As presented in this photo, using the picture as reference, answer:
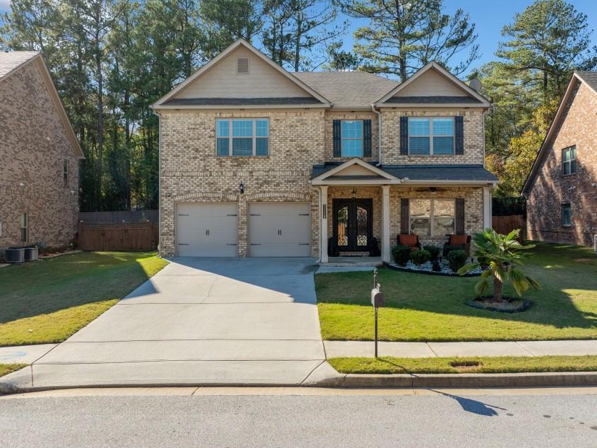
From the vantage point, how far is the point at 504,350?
6853 mm

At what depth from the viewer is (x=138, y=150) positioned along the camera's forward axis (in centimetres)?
3241

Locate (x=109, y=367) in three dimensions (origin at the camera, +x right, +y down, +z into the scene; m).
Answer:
(-2.87, 2.18, 6.77)

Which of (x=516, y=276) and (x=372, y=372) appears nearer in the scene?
(x=372, y=372)

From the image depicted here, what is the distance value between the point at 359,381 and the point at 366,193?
11042mm

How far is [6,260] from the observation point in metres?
18.0

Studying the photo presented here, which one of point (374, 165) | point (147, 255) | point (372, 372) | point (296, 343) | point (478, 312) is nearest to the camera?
point (372, 372)

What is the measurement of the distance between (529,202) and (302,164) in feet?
58.9

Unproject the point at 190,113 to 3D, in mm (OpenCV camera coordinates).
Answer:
(-4221, -4347, 16758)

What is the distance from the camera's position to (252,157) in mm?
16651

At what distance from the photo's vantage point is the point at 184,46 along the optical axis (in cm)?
3011

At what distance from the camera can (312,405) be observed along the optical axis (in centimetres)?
540

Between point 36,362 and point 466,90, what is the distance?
51.3ft

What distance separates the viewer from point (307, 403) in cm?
547

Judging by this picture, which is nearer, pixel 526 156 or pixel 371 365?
pixel 371 365

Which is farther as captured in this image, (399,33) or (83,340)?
(399,33)

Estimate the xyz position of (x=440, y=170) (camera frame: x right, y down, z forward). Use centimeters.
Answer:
(529, -198, 1563)

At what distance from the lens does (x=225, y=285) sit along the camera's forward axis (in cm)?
1211

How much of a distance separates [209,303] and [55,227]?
15.8 metres

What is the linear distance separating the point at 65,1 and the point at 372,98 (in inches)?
1041

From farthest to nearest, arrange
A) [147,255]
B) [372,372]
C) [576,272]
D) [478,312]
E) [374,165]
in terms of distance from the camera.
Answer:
[147,255], [374,165], [576,272], [478,312], [372,372]

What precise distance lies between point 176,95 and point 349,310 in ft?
39.0

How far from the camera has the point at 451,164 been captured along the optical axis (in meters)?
16.1
